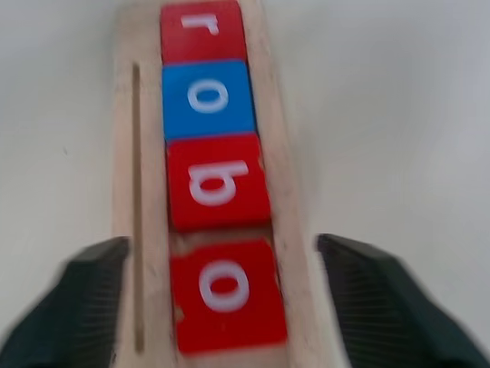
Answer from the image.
<question>Planning a pinch grasp on the blue block near x=207, y=102: how wide is it, in cm? Roughly is fine. Answer in JSON.</question>
<answer>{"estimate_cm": 3}</answer>
